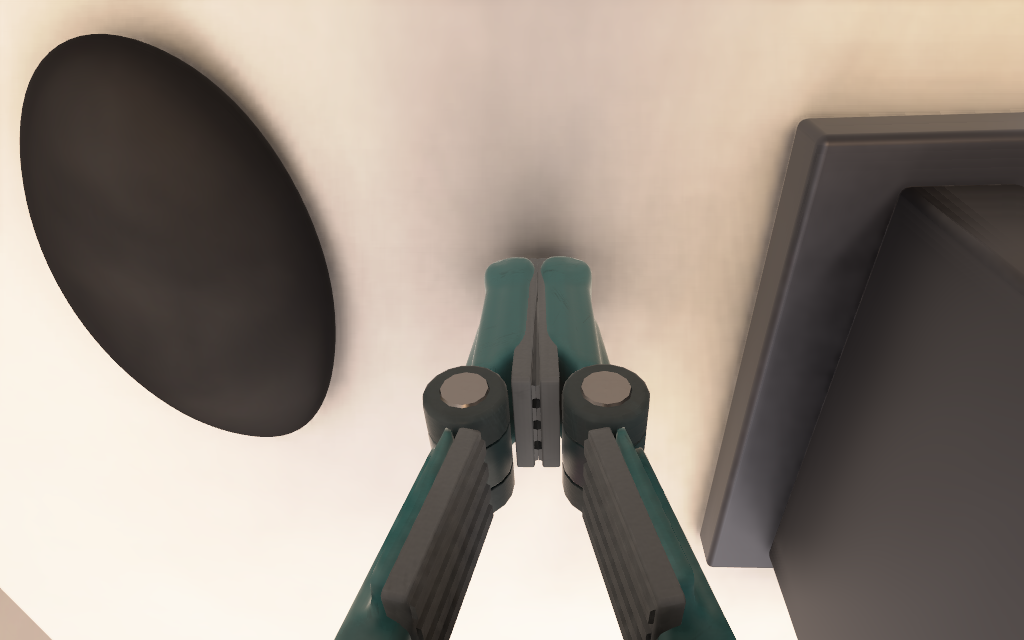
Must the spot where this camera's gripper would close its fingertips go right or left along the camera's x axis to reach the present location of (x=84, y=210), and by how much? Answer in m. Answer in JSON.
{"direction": "left", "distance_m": 0.094}

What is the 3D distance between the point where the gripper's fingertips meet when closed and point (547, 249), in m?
0.024

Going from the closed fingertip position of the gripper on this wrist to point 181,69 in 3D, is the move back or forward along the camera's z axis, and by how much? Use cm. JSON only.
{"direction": "back", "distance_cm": 1.8}

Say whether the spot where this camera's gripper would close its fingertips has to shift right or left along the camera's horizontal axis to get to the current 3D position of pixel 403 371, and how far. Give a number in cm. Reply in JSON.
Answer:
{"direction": "left", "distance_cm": 3.8}

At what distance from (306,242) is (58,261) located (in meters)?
0.052

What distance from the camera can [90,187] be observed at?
119 mm

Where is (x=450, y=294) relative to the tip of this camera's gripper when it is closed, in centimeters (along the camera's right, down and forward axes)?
(-2.3, -1.0, 2.2)

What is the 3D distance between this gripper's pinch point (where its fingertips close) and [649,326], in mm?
40

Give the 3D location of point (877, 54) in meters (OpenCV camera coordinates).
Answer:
(0.074, -0.054, 0.119)

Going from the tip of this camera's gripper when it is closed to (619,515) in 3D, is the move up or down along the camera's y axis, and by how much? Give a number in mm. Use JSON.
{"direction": "down", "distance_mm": 25}

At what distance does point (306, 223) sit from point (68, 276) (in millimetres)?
52

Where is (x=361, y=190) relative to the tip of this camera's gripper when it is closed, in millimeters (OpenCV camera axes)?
(-42, -34, 6)

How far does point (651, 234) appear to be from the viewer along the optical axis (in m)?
0.145

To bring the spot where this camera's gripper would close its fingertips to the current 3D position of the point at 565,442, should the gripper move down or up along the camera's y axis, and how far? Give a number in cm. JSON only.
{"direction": "down", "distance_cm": 1.9}

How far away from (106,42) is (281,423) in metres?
0.099

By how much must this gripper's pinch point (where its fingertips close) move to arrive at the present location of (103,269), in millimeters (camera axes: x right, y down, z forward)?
(-95, -14, -8)

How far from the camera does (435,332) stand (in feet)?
0.544

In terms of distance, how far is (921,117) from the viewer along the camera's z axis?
0.123 meters

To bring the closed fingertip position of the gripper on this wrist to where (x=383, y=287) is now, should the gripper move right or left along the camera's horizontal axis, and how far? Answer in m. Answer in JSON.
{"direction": "left", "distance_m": 0.041}

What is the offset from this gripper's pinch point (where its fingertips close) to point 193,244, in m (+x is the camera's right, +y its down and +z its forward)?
(-0.075, -0.019, -0.009)
